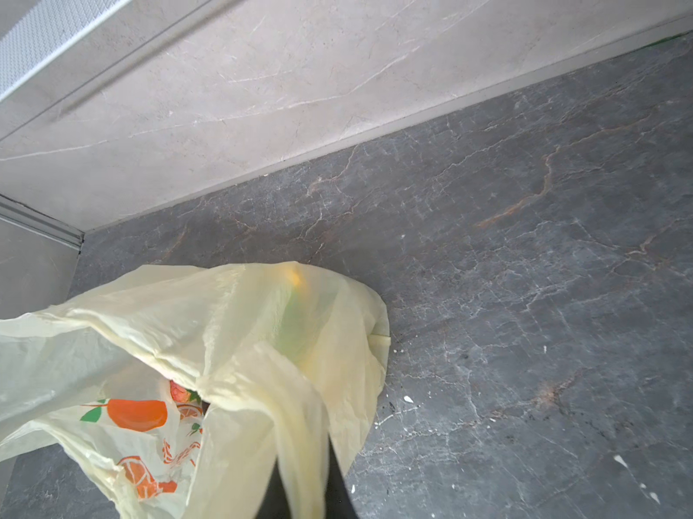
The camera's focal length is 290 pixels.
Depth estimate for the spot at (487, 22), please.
362 mm.
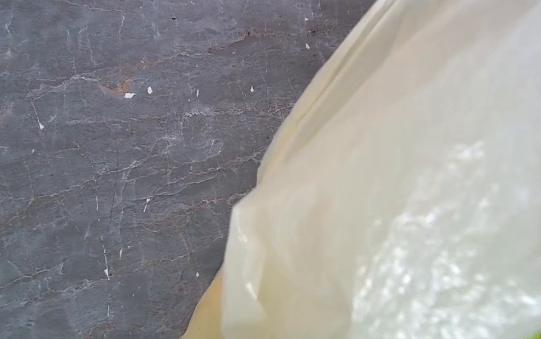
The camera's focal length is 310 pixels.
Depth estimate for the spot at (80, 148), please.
212 mm.
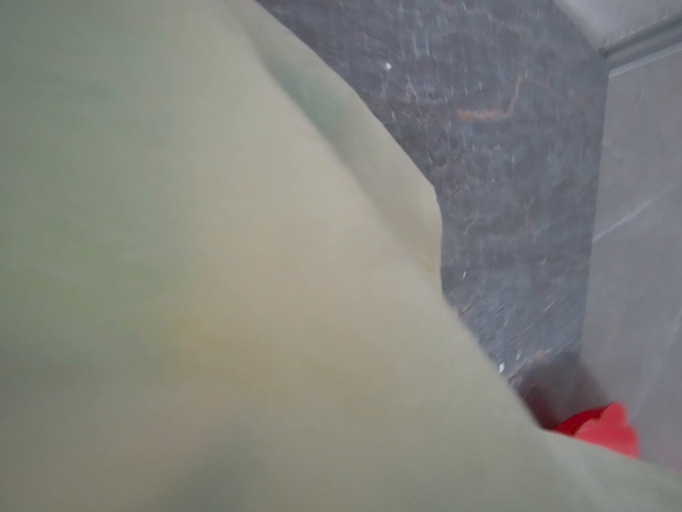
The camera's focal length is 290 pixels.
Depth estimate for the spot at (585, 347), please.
447 mm.
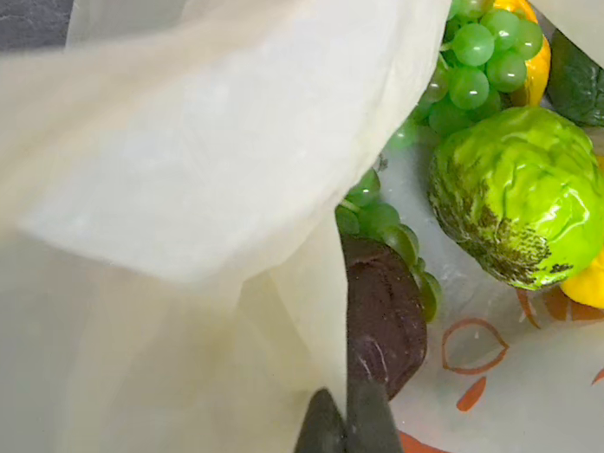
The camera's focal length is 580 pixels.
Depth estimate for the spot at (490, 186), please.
225 mm.
